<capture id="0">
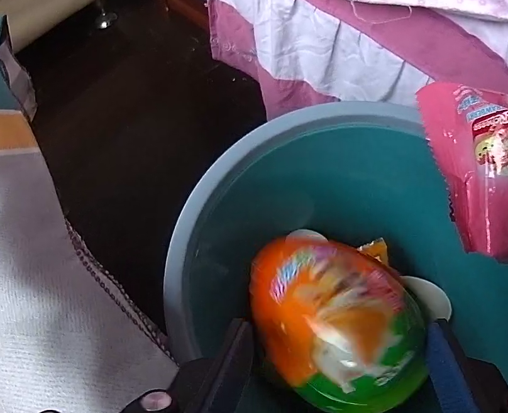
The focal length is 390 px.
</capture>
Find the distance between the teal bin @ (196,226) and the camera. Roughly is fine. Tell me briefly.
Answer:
Roughly 210 mm from the viewpoint.
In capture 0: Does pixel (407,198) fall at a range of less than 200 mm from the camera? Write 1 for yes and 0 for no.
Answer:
0
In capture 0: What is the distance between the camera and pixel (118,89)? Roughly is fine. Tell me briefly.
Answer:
About 924 mm.
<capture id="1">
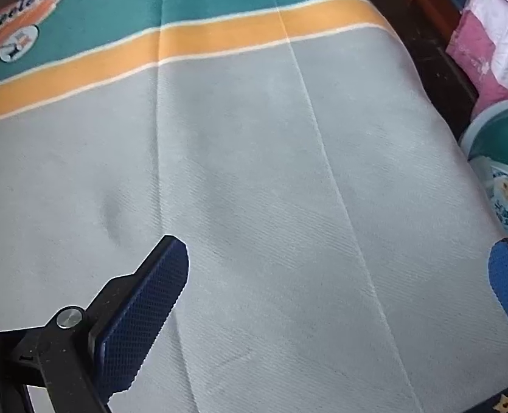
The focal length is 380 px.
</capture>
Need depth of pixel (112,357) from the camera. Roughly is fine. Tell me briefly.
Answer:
Depth: 77 mm.
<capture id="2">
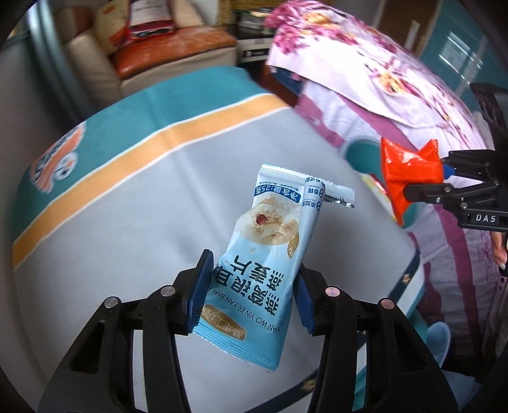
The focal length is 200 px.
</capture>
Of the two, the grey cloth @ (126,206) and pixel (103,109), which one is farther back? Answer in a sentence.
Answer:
Pixel (103,109) sits farther back.
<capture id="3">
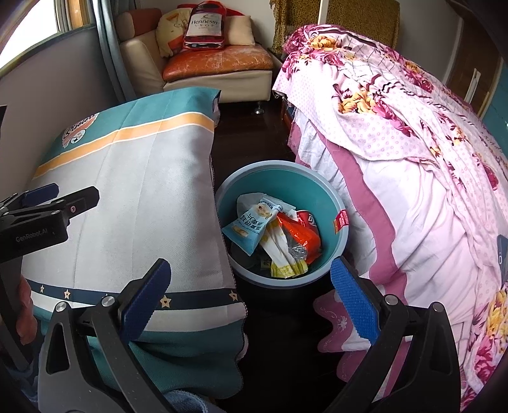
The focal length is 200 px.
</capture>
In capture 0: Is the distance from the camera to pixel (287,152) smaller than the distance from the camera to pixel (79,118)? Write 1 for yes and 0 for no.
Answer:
1
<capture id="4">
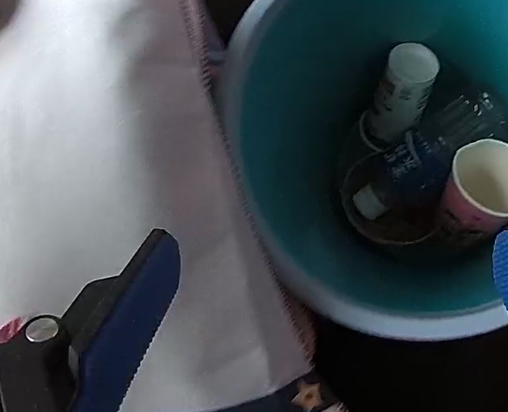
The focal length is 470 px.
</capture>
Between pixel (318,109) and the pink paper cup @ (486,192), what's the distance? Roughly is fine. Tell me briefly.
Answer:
Just about 151 mm.
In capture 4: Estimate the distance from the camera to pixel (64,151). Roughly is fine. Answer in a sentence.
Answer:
The depth is 224 mm.
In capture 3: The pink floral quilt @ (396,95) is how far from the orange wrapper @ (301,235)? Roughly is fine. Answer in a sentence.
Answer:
It's about 354 mm.
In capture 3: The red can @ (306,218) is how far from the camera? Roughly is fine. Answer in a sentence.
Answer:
That's 393 mm.
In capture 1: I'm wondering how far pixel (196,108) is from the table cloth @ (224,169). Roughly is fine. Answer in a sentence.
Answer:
It comes to 60 mm.
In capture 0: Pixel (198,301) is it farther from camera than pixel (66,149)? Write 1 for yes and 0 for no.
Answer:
0
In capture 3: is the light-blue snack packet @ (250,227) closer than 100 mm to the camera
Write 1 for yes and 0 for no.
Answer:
0
